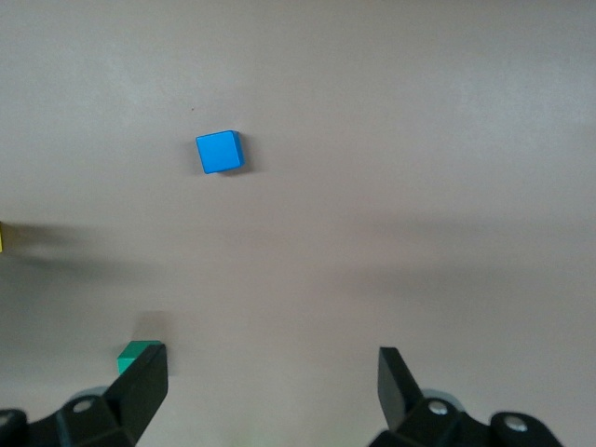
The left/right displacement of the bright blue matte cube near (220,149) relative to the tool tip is 9.1 cm left.
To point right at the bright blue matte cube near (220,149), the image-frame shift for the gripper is up.
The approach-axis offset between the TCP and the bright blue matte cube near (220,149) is 32.7 cm.
